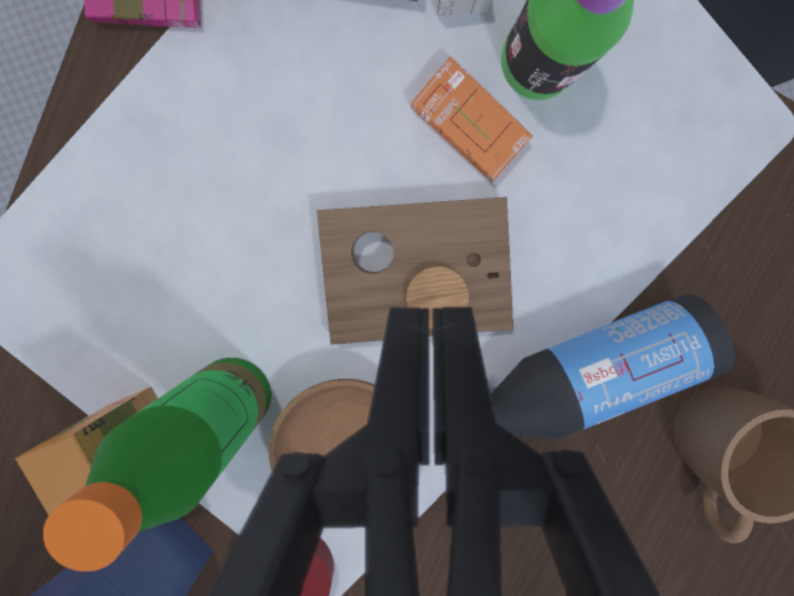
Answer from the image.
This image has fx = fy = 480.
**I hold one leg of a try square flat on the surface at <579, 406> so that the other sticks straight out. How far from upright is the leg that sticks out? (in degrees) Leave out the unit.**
5

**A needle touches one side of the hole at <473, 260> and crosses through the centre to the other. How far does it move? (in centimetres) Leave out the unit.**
1.0

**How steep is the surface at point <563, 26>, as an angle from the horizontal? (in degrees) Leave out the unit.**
58

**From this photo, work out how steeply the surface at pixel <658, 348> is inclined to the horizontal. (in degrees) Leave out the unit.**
27

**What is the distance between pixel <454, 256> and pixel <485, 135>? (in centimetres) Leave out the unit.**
8.4

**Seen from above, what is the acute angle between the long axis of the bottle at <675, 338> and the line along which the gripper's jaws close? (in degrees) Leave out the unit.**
21

